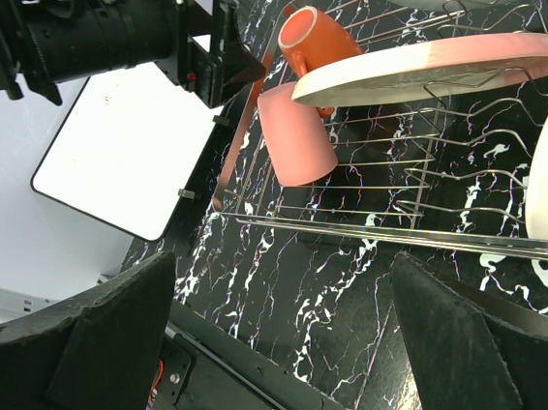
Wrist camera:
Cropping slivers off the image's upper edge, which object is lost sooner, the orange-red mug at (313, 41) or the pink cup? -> the orange-red mug
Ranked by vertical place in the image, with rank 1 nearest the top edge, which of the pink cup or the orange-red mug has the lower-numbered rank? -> the orange-red mug
